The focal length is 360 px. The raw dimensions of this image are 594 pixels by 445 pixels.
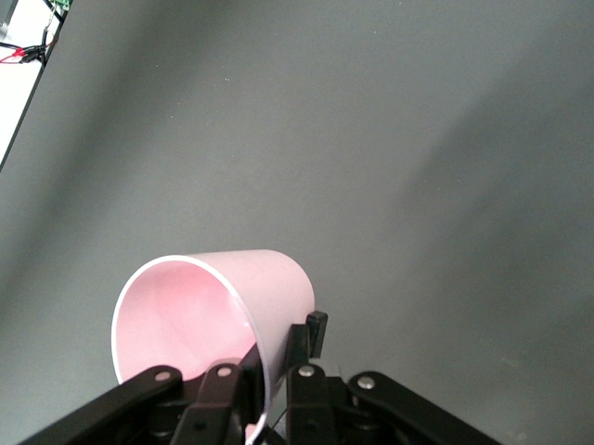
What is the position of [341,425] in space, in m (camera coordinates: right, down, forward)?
(0.012, 0.060, 0.107)

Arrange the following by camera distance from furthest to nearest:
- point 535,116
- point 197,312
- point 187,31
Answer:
point 187,31
point 535,116
point 197,312

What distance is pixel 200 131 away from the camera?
52.1 cm

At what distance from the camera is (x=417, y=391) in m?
0.555

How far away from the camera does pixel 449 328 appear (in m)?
0.526

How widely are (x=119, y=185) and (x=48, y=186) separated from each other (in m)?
0.134

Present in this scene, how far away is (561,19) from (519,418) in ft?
1.786

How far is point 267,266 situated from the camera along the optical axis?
0.174 meters

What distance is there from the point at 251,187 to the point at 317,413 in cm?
45.6

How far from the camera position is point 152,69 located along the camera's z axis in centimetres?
51.1

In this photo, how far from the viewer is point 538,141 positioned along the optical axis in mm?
445

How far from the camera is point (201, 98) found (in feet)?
1.668

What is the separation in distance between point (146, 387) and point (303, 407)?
0.051m

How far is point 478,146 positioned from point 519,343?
289 millimetres

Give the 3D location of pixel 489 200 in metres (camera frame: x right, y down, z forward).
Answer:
(0.252, -0.031, 0.473)

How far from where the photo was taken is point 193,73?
0.501 metres

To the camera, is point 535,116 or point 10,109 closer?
point 535,116

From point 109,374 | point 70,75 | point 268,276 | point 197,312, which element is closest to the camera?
point 268,276

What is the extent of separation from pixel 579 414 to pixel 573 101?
1.444 ft

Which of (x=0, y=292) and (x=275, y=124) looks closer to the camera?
(x=275, y=124)

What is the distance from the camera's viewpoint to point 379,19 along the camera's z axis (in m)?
0.442

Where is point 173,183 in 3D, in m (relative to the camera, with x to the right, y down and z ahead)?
(-0.194, -0.063, 0.551)

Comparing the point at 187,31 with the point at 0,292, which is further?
the point at 0,292
